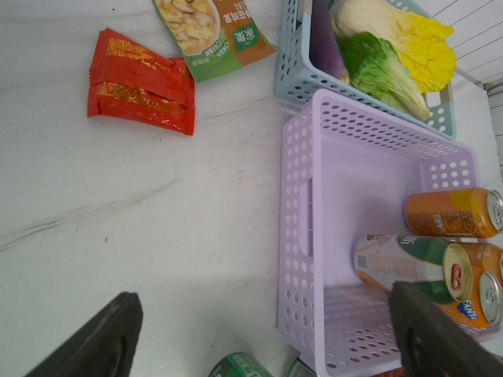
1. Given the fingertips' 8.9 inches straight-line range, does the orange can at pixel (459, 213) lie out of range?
Yes.
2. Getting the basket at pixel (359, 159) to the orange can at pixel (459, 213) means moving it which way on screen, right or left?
Right.
